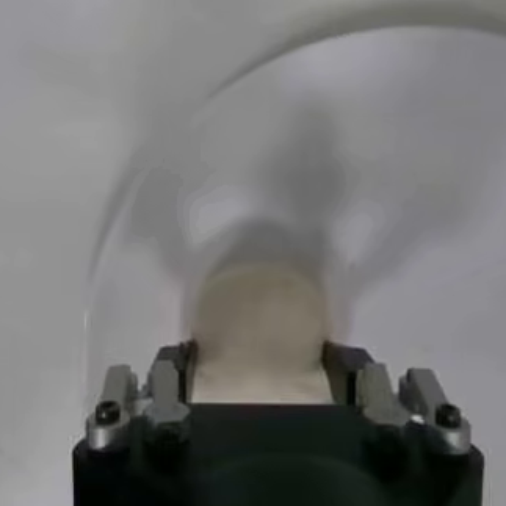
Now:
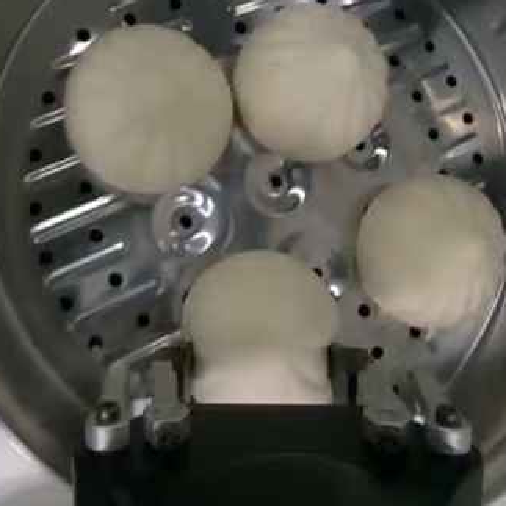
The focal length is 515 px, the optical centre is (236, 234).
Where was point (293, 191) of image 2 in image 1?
out of view
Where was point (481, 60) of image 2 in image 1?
out of view
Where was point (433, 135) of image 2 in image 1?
out of view
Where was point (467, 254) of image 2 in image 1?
out of view
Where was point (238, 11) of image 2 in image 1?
out of view
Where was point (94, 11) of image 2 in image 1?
out of view
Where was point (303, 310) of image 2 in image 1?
moved
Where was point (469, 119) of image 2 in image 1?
out of view
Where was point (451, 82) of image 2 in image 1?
out of view
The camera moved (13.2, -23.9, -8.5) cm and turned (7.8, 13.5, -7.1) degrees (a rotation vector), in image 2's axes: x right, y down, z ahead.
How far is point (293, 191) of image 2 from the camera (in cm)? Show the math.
Same point in image 1: out of view, so can't triangulate
Depth by eye ~ 26.5 cm
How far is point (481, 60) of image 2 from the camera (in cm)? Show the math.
Same point in image 1: out of view, so can't triangulate
Depth by eye ~ 29.2 cm
